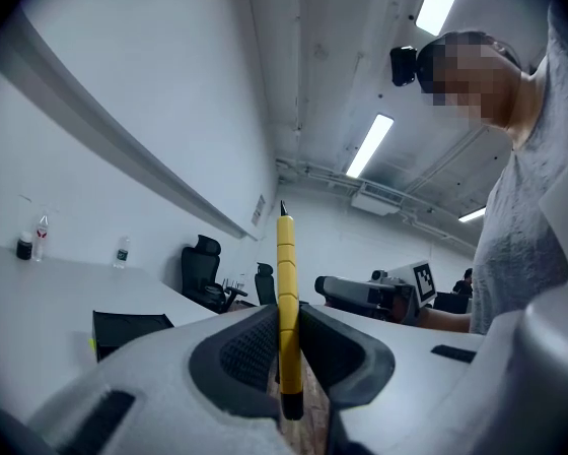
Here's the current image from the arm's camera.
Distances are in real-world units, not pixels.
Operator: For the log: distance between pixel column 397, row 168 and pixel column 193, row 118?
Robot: 327 centimeters.
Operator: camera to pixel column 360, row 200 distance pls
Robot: 304 centimeters.
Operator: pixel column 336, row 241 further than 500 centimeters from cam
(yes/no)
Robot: No.
